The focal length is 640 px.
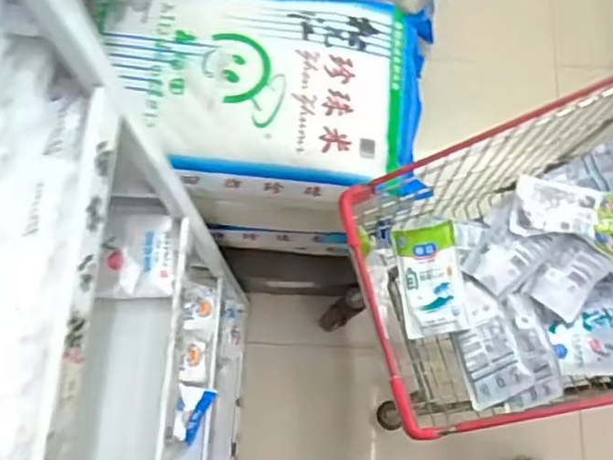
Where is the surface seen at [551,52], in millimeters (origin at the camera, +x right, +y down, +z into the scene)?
(685, -497, 1774)

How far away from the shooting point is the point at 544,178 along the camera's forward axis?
110.3 cm

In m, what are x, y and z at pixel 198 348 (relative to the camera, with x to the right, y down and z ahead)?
(-0.183, 0.203, 1.101)

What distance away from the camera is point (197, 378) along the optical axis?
3.582 feet

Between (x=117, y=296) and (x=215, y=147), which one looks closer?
(x=117, y=296)

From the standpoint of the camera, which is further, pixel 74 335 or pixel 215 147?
pixel 215 147

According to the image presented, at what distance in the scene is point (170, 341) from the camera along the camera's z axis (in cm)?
80.7

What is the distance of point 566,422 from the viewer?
1391 millimetres

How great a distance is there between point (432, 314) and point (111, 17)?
716 millimetres

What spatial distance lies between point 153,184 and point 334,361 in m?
0.814

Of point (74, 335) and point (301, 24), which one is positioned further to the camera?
point (301, 24)

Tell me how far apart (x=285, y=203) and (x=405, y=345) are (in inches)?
12.29

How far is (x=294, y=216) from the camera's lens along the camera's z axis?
1103mm

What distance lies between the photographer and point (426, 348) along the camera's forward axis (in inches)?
42.02

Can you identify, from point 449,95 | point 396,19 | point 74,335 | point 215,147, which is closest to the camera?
point 74,335

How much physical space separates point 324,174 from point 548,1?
3.947 feet

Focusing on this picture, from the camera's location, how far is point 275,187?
1.018 meters

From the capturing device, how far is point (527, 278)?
104.6 cm

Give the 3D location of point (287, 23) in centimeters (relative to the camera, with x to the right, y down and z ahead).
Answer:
(-3.2, -34.7, 109.1)

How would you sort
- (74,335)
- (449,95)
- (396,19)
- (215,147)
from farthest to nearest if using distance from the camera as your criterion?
(449,95) > (396,19) > (215,147) > (74,335)

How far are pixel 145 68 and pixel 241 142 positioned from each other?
195 millimetres

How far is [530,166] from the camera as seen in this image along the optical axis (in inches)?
42.45

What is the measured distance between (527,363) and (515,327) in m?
0.061
